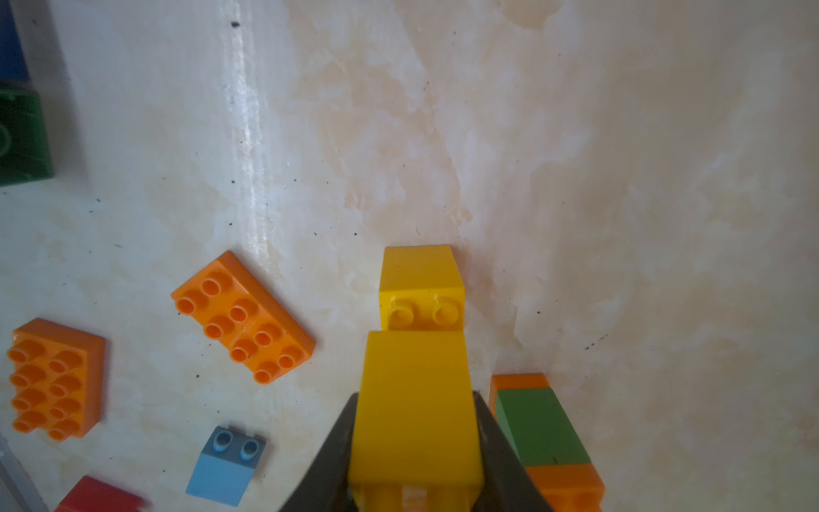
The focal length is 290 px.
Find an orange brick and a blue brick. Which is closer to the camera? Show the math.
Orange brick: pixel (223, 295), depth: about 13.5 cm
Blue brick: pixel (226, 464), depth: about 16.8 cm
Depths: 13.5 < 16.8
Closer: orange brick
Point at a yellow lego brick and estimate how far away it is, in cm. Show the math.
Position in the image: (422, 285)
Endpoints: (379, 288), (463, 288)
Apparent size = 463 - 379 = 84 px
Physical size: about 3.1 cm
Depth = focal length * physical size / apparent size = 290 * 3.1 / 84 = 10.7 cm
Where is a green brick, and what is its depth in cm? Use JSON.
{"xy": [533, 420], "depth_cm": 14.6}
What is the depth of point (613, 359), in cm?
17.5
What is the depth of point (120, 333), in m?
0.152
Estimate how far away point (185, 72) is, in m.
0.110
